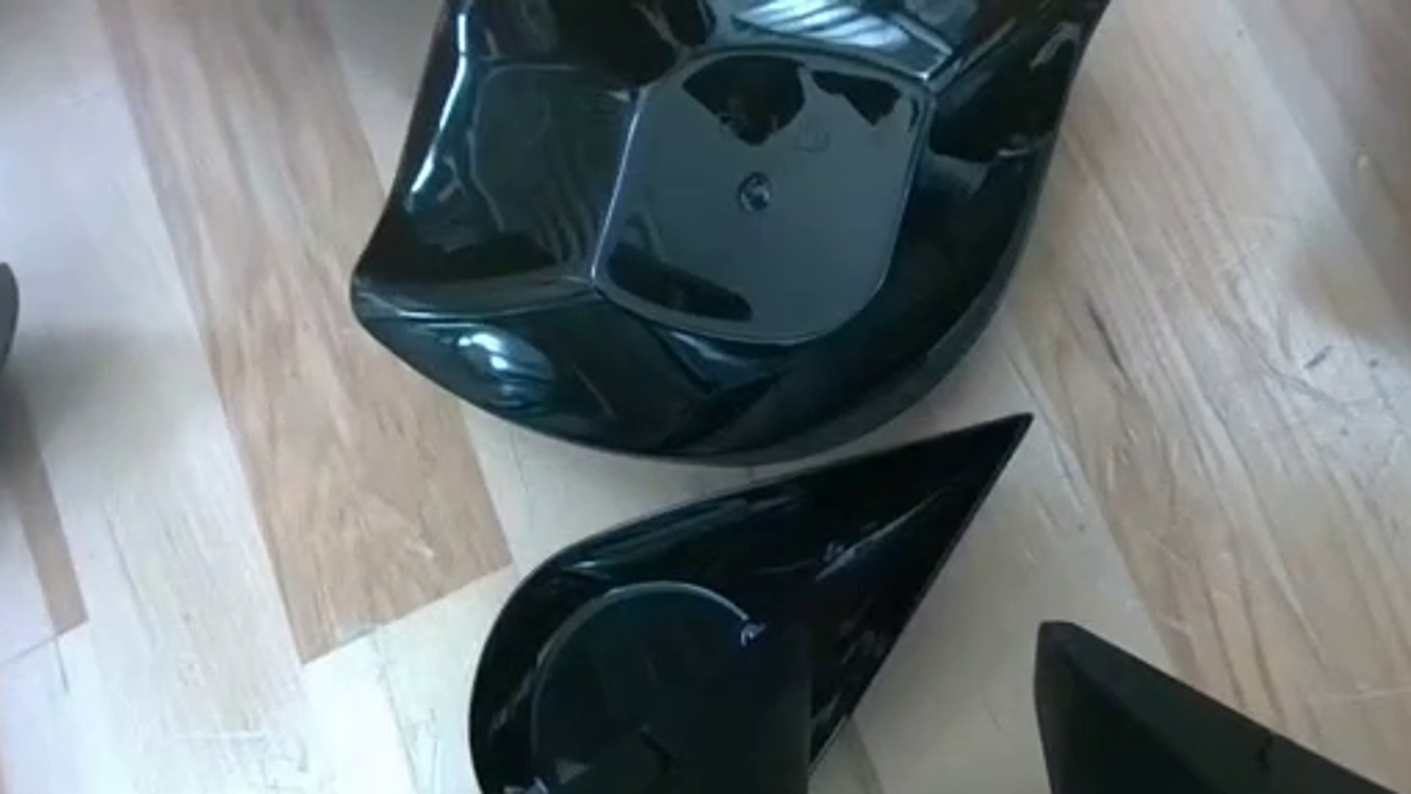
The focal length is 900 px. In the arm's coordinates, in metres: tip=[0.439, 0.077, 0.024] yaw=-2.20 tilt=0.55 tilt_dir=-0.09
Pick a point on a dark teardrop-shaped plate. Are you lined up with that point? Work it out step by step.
Dark teardrop-shaped plate: pixel (792, 562)
Spot straight below the gripper: (952, 647)
Offset right in the picture ≈ -0.017 m
Offset up in the picture ≈ 0.011 m
Picture right, in the arm's axes = (cos(yaw), sin(yaw)) = (cos(-2.20), sin(-2.20)) = (-0.589, -0.808)
Picture up, in the arm's axes = (-sin(yaw), cos(yaw)) = (0.808, -0.589)
Move = offset right × picture right + offset up × picture up = -0.017 × (-0.589, -0.808) + 0.011 × (0.808, -0.589) = (0.019, 0.007) m
New position = tip + move = (0.439, 0.077) + (0.019, 0.007) = (0.458, 0.084) m
Length of the move = √(0.019² + 0.007²) = 0.02025 m
Lined up (within 0.02 m)? 0.02025 ≥ 0.02, so no
